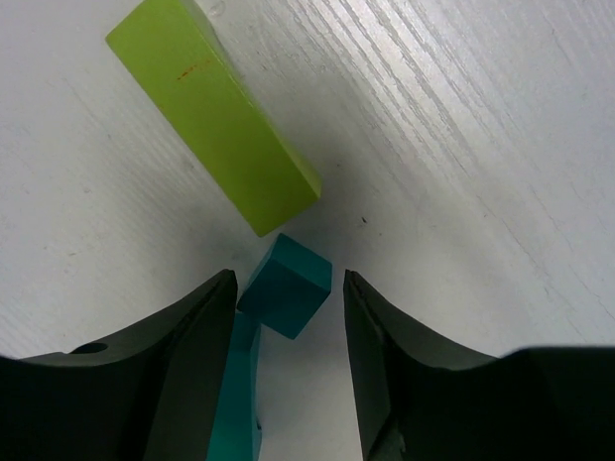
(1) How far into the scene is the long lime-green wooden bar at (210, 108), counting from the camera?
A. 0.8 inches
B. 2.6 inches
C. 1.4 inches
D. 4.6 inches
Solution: D
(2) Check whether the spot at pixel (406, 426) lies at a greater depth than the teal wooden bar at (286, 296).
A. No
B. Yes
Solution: A
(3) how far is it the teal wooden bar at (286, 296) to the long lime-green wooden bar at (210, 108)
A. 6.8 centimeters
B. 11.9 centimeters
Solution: A
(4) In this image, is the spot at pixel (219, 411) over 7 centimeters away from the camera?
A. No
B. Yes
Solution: B
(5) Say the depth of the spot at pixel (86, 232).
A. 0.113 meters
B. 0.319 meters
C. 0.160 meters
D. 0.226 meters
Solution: C
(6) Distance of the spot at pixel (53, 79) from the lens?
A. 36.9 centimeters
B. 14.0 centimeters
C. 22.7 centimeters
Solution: B
